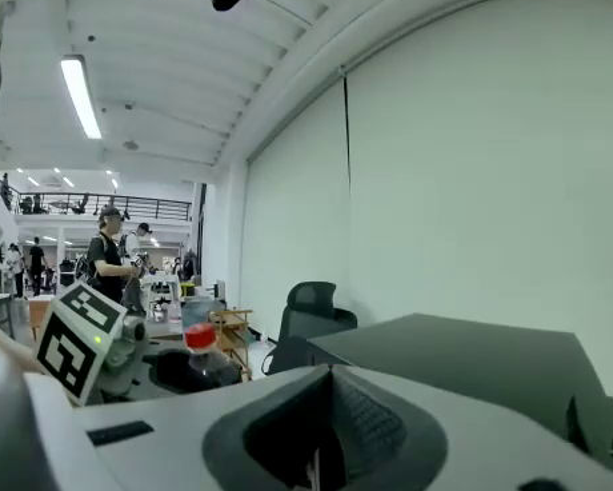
pixel 364,212 distance from viewpoint (m)	1.05
measured depth of the bottle @ 200,351 (m)	0.16
farther from camera (pixel 328,312 vs pixel 243,292)	pixel 243,292
pixel 171,172 z distance from camera (m)	3.23
